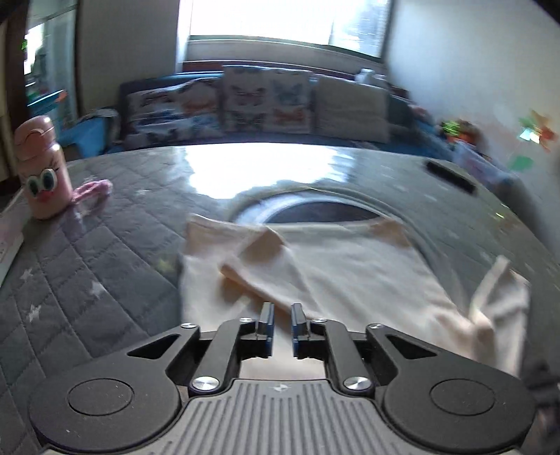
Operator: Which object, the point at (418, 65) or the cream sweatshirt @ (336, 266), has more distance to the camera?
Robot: point at (418, 65)
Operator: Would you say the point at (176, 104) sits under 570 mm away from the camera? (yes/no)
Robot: no
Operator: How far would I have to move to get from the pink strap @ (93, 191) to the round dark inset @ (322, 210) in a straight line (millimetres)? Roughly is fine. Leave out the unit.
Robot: 344
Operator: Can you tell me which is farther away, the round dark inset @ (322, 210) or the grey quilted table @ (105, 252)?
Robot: round dark inset
